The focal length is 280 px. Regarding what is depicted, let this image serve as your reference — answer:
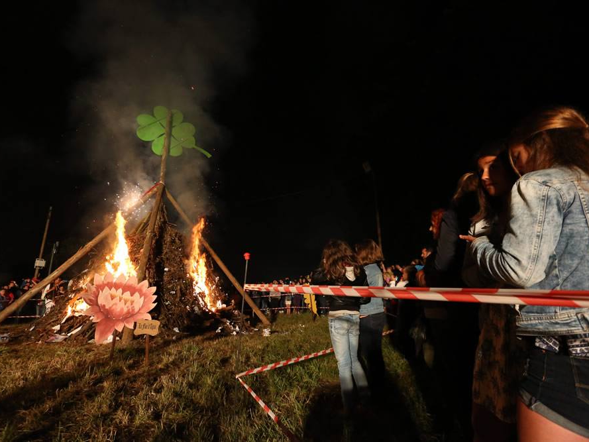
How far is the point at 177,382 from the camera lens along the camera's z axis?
12.6 feet

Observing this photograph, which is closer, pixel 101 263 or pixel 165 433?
pixel 165 433

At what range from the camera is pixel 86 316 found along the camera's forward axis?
6.88 m

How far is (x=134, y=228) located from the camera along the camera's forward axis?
8357mm

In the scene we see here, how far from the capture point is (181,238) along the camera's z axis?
8842mm

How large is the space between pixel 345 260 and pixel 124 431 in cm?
285

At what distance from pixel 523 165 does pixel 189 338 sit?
7314 millimetres

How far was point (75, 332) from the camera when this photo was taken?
6564 millimetres

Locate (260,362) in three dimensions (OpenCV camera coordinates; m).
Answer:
(-0.63, 2.57, 5.15)

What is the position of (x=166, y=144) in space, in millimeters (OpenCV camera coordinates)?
(-3840, -2293, 8459)

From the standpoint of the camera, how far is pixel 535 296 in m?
1.07

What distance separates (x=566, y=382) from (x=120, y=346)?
703 cm

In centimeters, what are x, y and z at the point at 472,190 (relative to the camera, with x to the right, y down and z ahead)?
(138, -23, 223)

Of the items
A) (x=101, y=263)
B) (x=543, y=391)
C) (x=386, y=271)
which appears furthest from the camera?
(x=386, y=271)

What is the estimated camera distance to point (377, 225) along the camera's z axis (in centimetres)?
1444

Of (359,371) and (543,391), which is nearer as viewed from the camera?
(543,391)

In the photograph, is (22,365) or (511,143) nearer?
(511,143)

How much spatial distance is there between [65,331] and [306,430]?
6.89m

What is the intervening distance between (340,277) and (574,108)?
8.56ft

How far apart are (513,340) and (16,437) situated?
3.98 meters

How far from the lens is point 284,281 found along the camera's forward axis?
51.3 feet

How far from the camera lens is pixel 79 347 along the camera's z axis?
18.7 feet

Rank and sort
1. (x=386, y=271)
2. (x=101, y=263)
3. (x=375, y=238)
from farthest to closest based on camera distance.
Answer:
1. (x=375, y=238)
2. (x=386, y=271)
3. (x=101, y=263)
